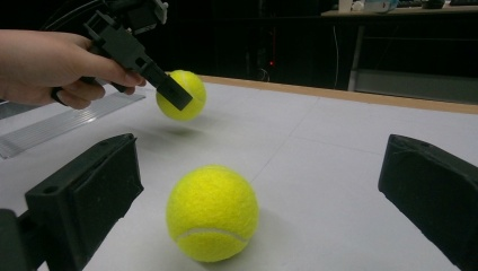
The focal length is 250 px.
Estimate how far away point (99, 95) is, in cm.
29.2
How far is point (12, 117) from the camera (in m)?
0.46
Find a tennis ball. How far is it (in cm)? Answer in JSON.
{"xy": [211, 208], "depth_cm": 14.9}
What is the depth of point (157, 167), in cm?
28.9
